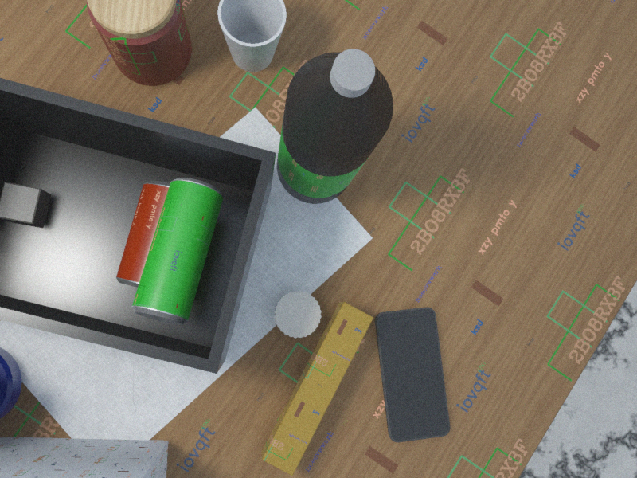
What distance is the can at <178, 252> from the camera at?
(A) 0.078 metres (B) 0.156 metres (C) 0.312 metres (D) 0.625 metres
D
Report the depth difference of the box at <315, 388> with respect to the surface at <365, 118>.
(A) 0.350 metres (B) 0.193 metres
B
Is the distance from the camera to the surface at <2, 452> greater than the distance to the surface at <377, 342>?
(A) Yes (B) No
B
I'd like the distance from the camera to the cube at <24, 205>.
(A) 0.494 metres (B) 0.241 metres (C) 0.707 metres (D) 0.345 metres
C
Where along the depth axis is the phone at <412, 374>, counting from the camera?
(A) 0.759 metres (B) 4.823 metres (C) 2.604 metres (D) 1.406 metres
A
How far does the camera sit from the surface at <171, 162>?
(A) 0.722 metres (B) 0.402 metres (C) 0.223 metres
A
Which one is closer up, the surface at <2, 477> or the surface at <28, 284>?
(A) the surface at <28, 284> (B) the surface at <2, 477>
B
What is the distance between the camera and the surface at <562, 368>?
(A) 2.460 metres (B) 0.784 metres (C) 1.389 metres
B
